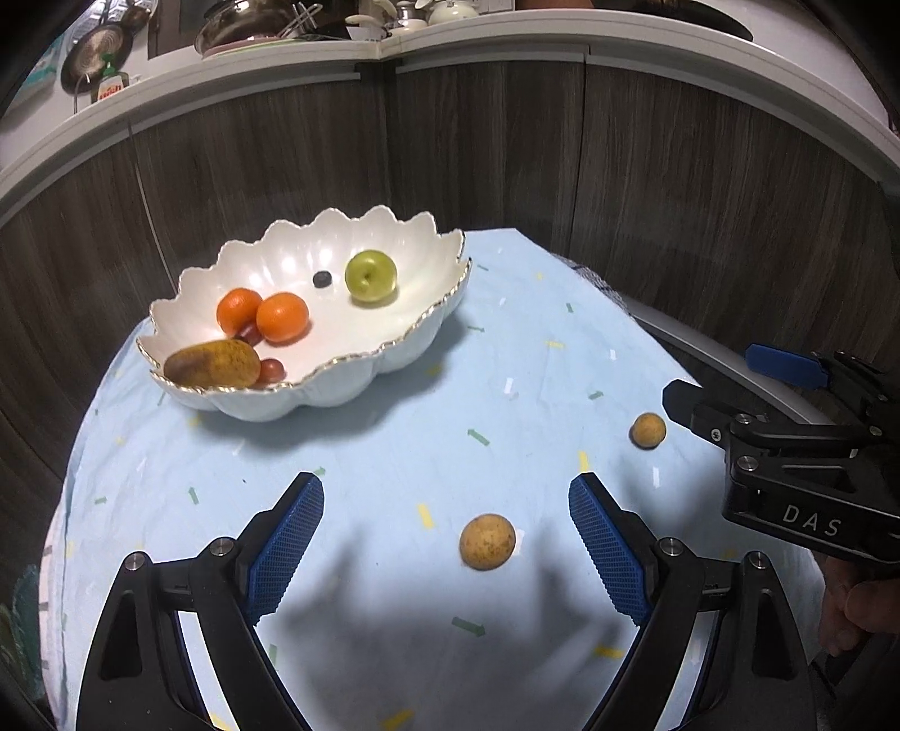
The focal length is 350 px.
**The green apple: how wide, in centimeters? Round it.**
5 cm.

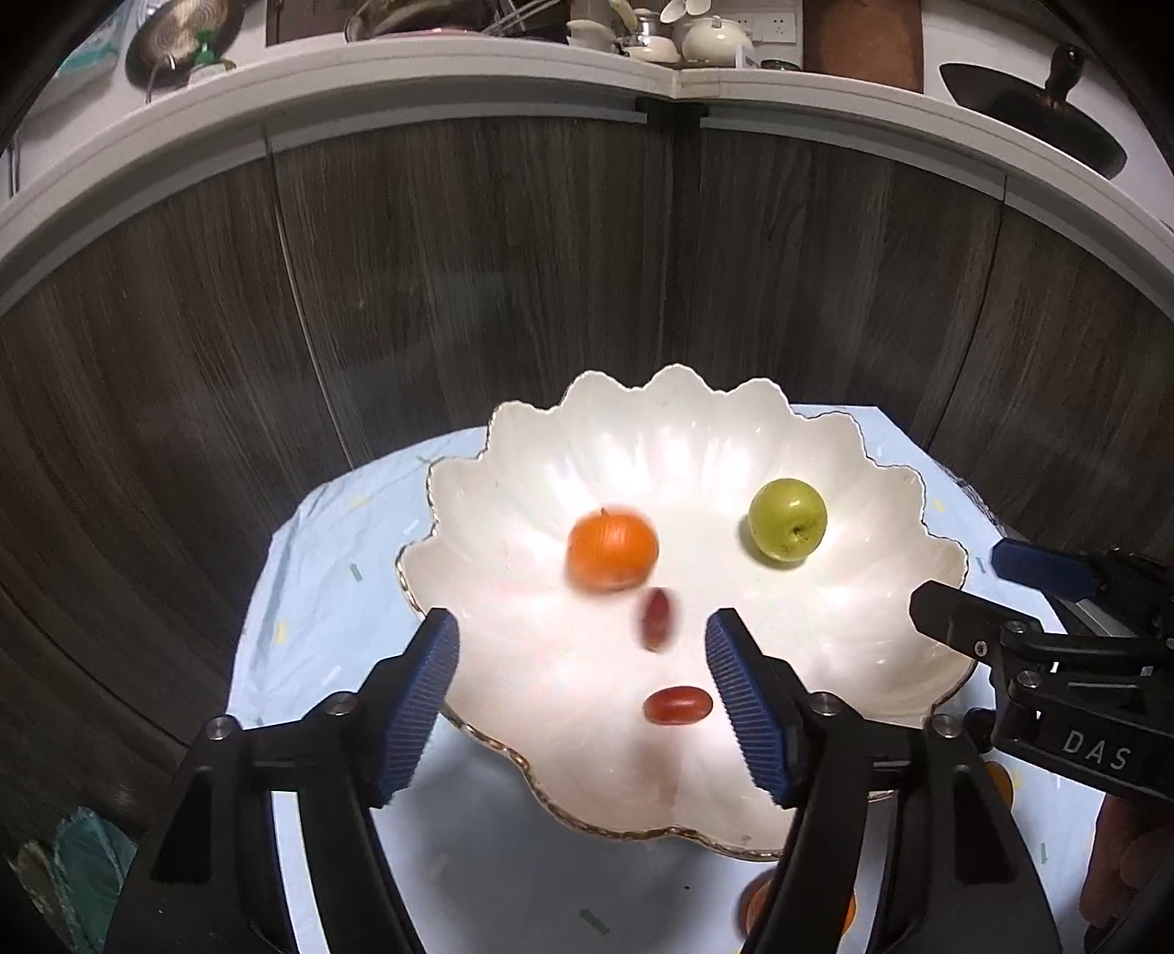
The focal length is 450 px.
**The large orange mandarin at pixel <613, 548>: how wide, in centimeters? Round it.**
5 cm.

